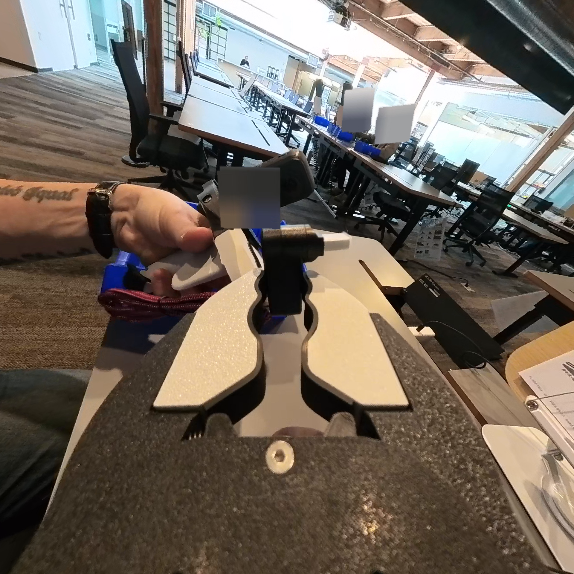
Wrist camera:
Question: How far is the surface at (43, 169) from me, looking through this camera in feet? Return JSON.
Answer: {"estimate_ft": 6.5}

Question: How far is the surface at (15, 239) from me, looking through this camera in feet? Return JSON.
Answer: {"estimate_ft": 0.8}

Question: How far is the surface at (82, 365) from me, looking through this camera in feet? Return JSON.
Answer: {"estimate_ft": 3.3}

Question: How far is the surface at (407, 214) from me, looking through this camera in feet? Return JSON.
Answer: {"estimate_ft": 9.2}

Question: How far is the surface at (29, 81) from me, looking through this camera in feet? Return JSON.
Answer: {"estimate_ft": 11.4}

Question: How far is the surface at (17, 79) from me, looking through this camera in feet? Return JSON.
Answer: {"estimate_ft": 11.0}

